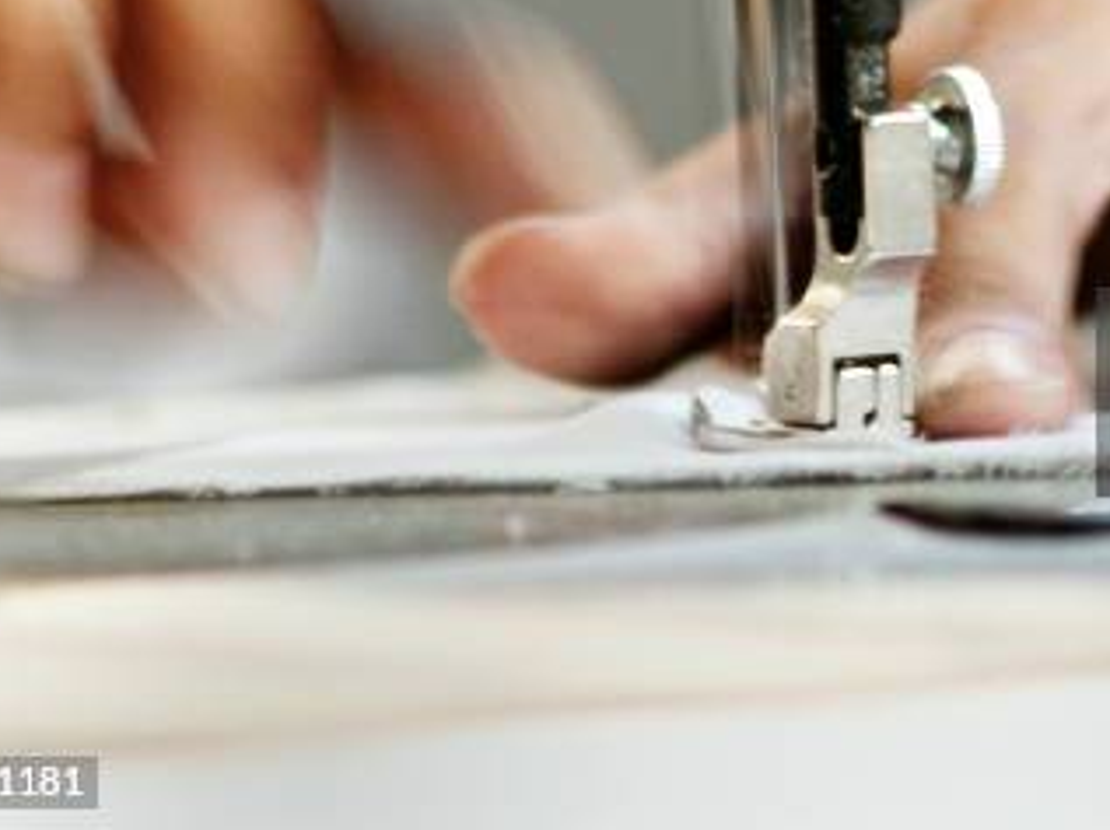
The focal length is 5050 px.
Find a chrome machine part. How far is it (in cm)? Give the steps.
Position in the image: (880, 267)
Edges: (814, 429), (964, 68)
Span in pixels = sqrt((964 - 814)^2 + (429 - 68)^2) = 391 px
Physical span: about 3.5 cm
Depth = focal length * physical span / span in pixels = 5050 * 3.5 / 391 = 45.2 cm
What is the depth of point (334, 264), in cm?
64.9
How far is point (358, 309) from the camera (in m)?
0.653
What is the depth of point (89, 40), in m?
0.592
